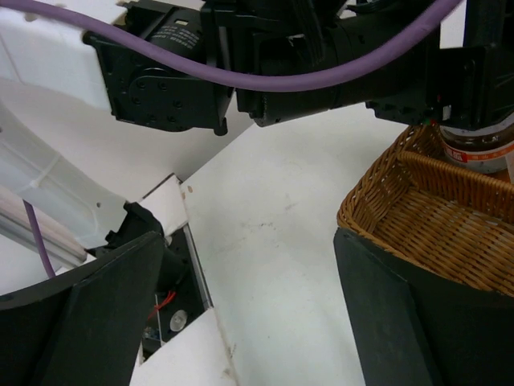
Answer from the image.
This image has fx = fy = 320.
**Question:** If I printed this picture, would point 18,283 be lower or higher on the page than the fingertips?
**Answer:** Lower.

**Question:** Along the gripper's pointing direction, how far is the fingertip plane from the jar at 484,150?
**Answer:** Approximately 11.2 cm.

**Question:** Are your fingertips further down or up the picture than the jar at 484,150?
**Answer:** Down.

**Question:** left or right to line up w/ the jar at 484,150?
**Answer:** Right.

